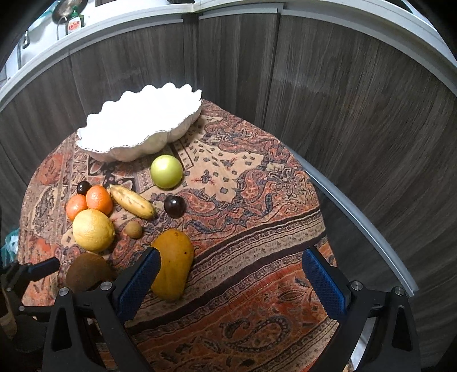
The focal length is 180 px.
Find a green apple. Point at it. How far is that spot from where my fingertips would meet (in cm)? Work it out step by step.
Where the fingertips would meet: pixel (232, 244), depth ≈ 12.9 cm
Green apple: pixel (167, 171), depth ≈ 22.8 cm
Forward = object depth - fingertip depth = 22.8 - 12.9 = 9.9 cm
Right of the fingertips ≈ -8.8 cm
Down from the fingertips ≈ -7.0 cm
Straight-line distance = √(forward² + right² + down²) = √(9.9² + (-8.8)² + (-7.0)²) = 15.0 cm
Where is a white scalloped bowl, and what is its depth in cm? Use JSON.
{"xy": [134, 127], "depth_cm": 34.9}
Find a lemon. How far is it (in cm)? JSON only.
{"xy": [94, 233], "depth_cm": 15.3}
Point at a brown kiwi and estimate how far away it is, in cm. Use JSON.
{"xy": [89, 269], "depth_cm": 12.7}
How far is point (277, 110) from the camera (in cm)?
36.4
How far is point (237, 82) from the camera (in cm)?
41.1
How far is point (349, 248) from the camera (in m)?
0.346
